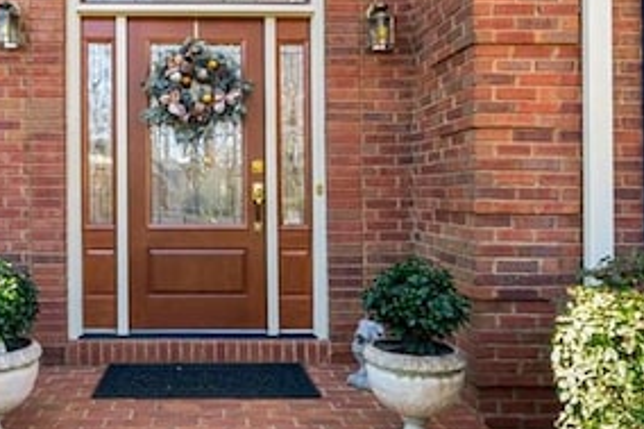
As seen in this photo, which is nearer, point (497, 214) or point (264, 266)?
point (497, 214)

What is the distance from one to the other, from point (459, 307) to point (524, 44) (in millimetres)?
1340

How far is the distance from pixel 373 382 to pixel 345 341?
1.32 meters

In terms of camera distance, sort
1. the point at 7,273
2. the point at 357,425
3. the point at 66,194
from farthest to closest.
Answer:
the point at 66,194 → the point at 357,425 → the point at 7,273

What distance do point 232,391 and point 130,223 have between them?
1257 millimetres

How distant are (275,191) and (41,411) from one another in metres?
1.95

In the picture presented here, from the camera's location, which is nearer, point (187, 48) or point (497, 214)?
point (497, 214)

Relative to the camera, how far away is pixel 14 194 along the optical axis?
11.9ft

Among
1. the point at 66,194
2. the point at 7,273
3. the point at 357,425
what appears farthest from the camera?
the point at 66,194

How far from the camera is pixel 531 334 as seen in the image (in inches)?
134

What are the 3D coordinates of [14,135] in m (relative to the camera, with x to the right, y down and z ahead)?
(-1.86, -0.48, 3.62)

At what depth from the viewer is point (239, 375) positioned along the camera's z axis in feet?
12.5

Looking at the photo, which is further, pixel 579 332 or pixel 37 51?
pixel 37 51

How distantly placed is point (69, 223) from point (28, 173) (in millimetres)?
399

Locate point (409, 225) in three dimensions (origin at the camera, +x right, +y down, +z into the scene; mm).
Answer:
(500, 62, 4257)

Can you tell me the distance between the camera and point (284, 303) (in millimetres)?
4250

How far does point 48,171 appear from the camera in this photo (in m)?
3.71

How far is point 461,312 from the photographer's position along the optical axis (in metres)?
2.97

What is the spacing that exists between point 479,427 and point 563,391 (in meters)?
0.64

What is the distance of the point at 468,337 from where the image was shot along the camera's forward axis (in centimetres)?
345

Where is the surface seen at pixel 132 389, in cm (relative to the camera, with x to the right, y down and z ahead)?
(-105, 96, 346)

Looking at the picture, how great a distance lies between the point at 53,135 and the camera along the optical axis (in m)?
3.70

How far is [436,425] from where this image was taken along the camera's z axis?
10.7 feet
